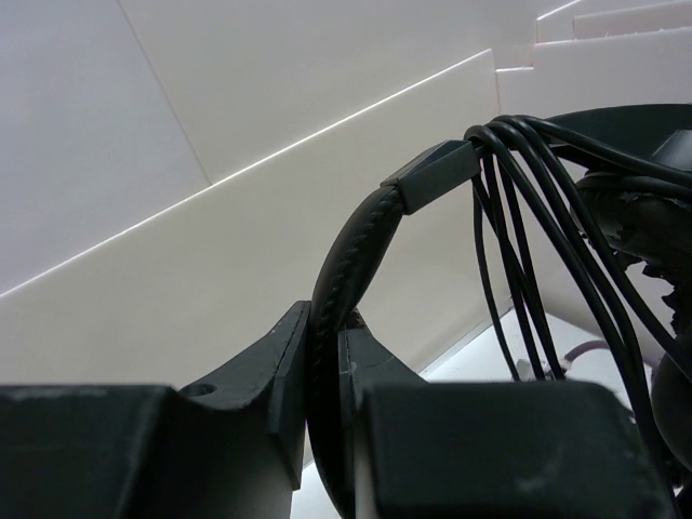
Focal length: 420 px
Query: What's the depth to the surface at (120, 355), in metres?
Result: Looks like 0.563 metres.
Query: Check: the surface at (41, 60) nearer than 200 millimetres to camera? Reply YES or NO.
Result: NO.
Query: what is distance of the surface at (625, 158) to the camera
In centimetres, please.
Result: 11.7 centimetres from the camera.
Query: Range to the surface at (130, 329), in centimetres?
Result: 55.9 centimetres from the camera.
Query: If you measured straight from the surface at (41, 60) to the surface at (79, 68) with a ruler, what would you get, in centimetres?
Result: Roughly 3.3 centimetres in a straight line.
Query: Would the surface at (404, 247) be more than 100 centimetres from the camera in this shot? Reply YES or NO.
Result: NO.
